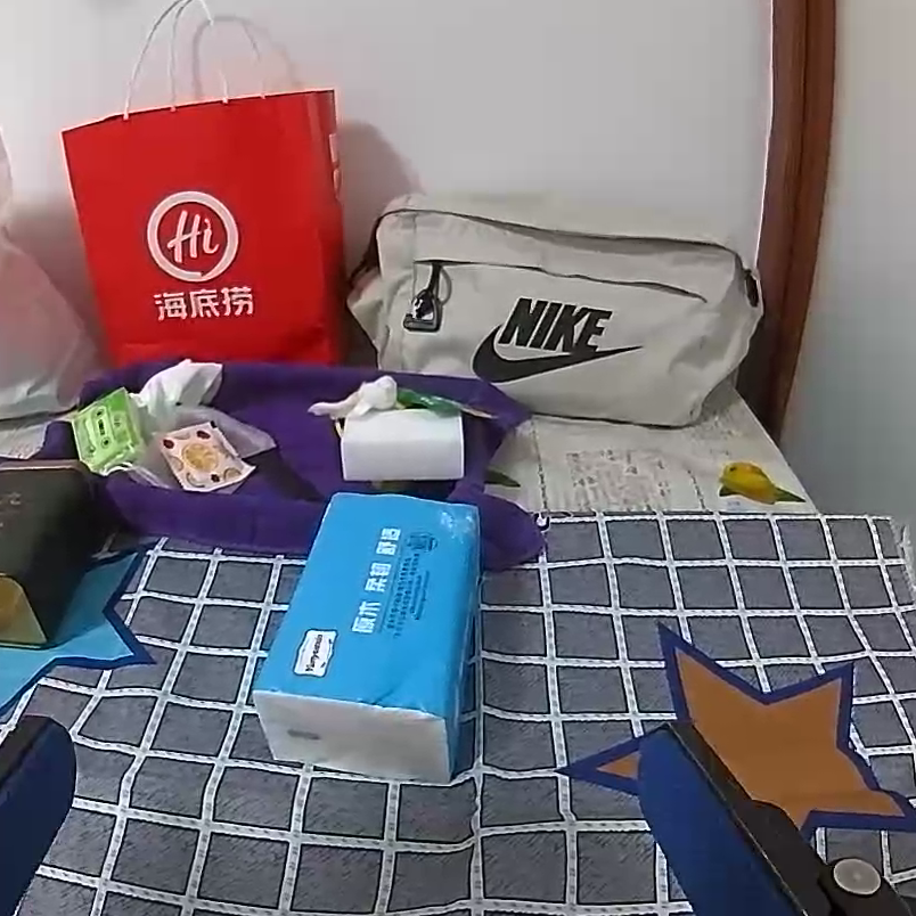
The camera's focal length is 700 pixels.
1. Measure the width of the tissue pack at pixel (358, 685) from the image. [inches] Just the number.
3.6
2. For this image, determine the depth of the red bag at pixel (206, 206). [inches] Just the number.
21.7
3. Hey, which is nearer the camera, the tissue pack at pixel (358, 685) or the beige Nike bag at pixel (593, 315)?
tissue pack
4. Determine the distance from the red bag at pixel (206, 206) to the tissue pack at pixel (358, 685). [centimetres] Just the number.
44.6
